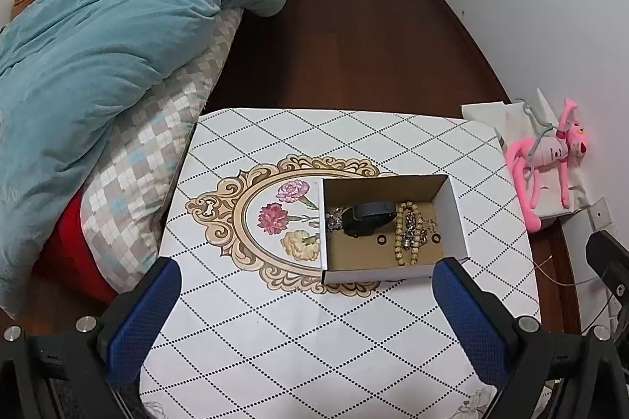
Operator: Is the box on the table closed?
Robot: No, it is open and its contents are visible.
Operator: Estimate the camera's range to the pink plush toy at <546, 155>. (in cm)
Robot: 71.3
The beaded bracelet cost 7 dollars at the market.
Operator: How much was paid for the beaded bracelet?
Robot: 7 dollars
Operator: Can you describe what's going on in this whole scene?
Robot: A two-fingered gripper hovers over a table with a white cloth patterned in dotted diamonds and a flowery oval frame. An open box on it holds a black watch, beads and other small accessories. A bed with a blue duvet is on the left, and a pink plush toy lies by the wall on the right.
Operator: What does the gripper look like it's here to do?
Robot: It seems to be handling the open box of small accessories on the table, or the items inside it.
